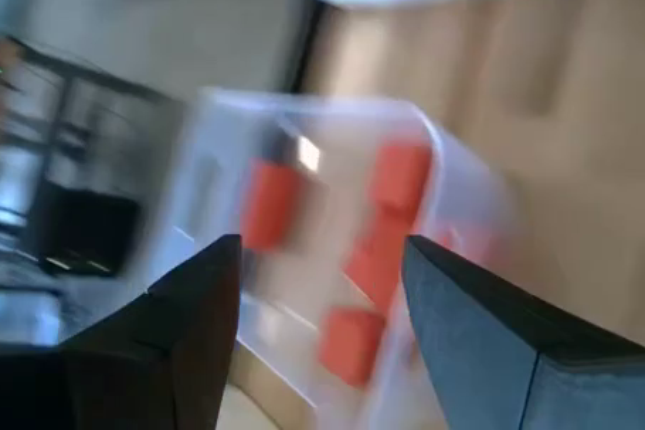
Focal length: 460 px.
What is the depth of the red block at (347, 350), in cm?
21.7
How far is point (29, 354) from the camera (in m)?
0.035
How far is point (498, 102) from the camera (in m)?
0.225
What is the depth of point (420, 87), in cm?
26.4
